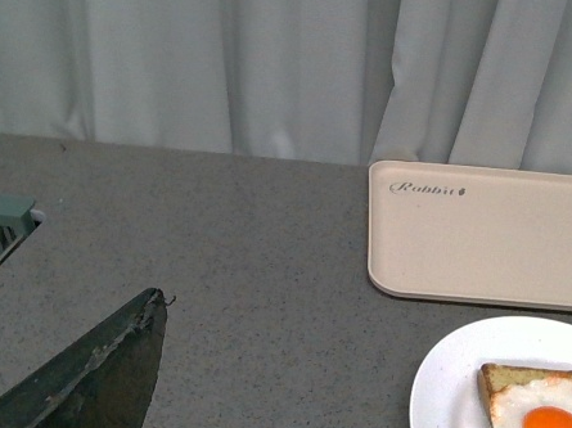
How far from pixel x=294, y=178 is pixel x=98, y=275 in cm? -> Approximately 28.2 centimeters
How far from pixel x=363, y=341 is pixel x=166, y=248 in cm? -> Approximately 23.5 centimeters
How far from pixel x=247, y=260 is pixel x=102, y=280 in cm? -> Approximately 14.2 centimeters
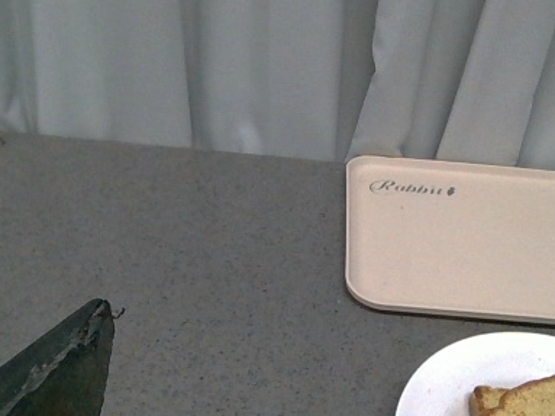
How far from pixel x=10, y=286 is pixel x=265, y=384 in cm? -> Approximately 24.8 centimeters
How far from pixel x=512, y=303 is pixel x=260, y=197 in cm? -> Approximately 28.4 centimeters
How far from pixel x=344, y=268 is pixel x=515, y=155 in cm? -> Approximately 28.8 centimeters
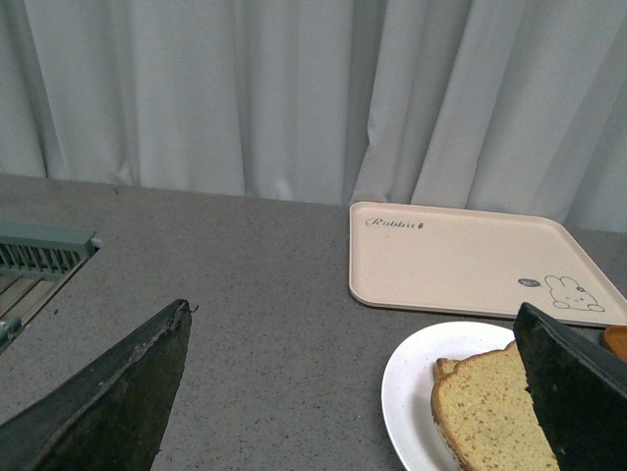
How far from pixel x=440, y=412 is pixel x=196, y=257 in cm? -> Approximately 39.2 centimeters
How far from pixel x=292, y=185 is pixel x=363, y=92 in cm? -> Approximately 20.2 centimeters
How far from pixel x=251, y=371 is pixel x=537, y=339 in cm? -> Approximately 35.6 centimeters
